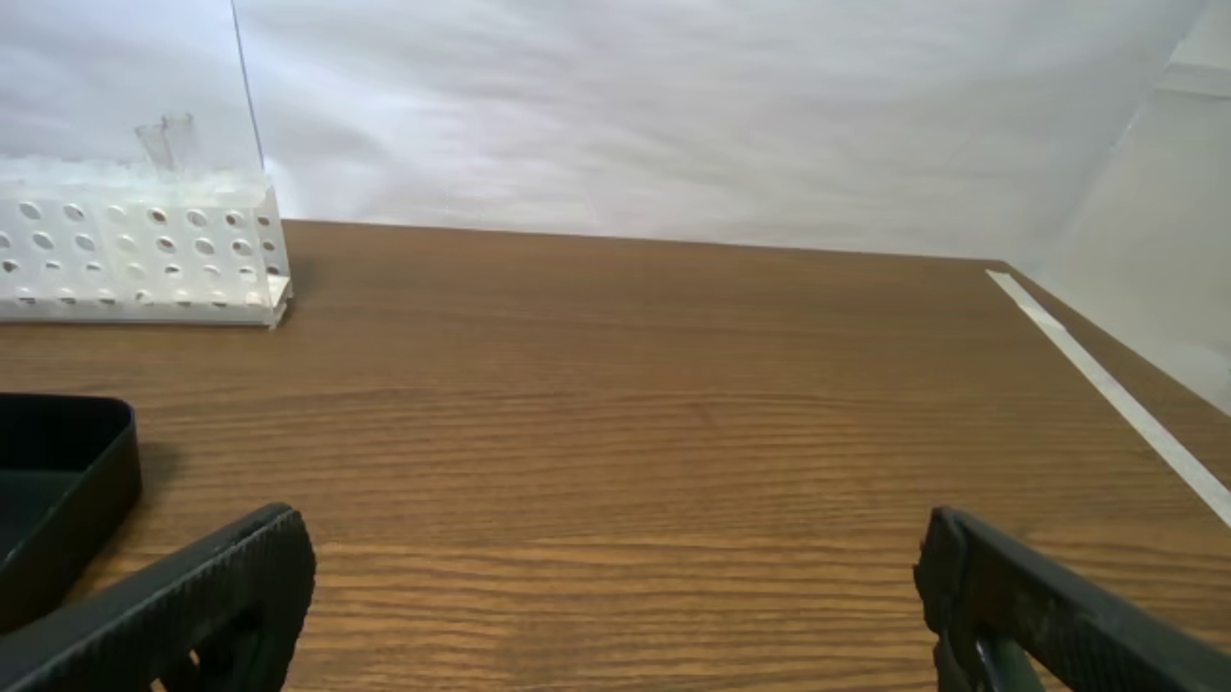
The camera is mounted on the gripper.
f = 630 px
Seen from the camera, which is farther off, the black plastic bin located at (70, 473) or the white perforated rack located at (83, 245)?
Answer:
the white perforated rack
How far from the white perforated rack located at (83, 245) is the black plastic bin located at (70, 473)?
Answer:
approximately 6 inches
